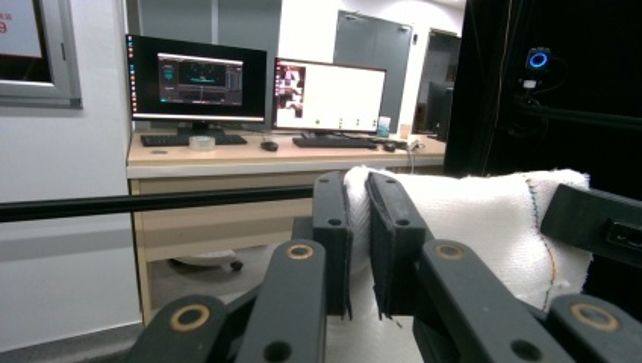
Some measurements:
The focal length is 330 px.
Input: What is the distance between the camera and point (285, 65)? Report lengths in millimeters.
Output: 1616 mm
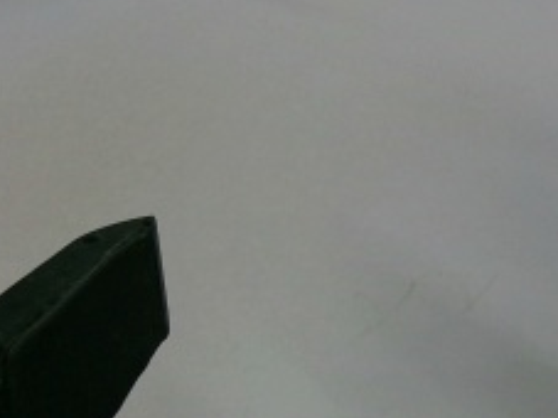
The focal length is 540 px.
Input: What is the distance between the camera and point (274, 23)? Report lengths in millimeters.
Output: 280 mm
